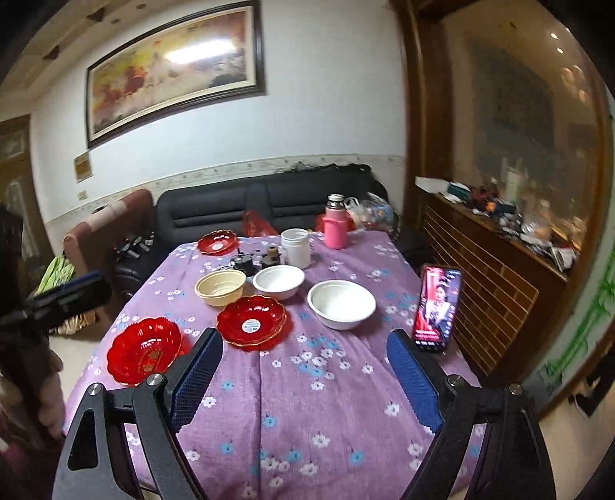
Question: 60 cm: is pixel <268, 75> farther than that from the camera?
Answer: yes

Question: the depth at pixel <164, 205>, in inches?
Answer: around 64.9 in

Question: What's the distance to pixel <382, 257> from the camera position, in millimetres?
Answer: around 752 mm

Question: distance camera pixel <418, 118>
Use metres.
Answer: around 1.352 m

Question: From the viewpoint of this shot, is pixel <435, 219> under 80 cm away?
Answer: no

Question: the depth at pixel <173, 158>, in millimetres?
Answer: around 1669 mm

